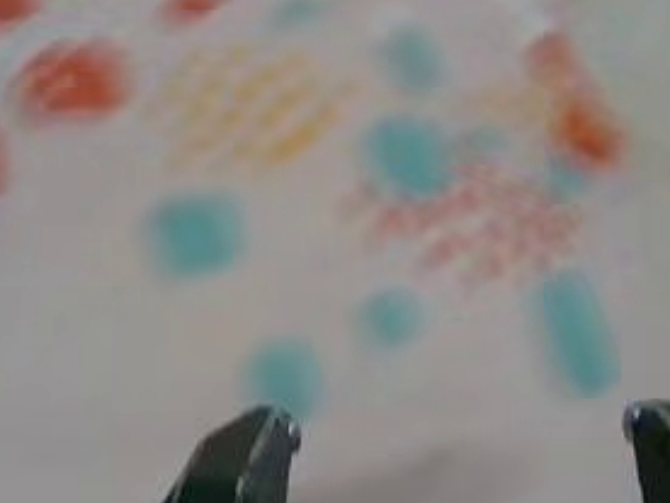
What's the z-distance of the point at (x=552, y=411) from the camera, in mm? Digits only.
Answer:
271
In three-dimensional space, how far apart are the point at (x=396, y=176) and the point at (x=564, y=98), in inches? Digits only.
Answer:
3.3
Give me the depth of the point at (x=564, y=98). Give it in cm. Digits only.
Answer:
34.9
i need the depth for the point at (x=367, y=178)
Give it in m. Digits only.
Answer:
0.302
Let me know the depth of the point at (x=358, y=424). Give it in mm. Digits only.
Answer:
267
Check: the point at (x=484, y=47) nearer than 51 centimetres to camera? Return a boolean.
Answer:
True
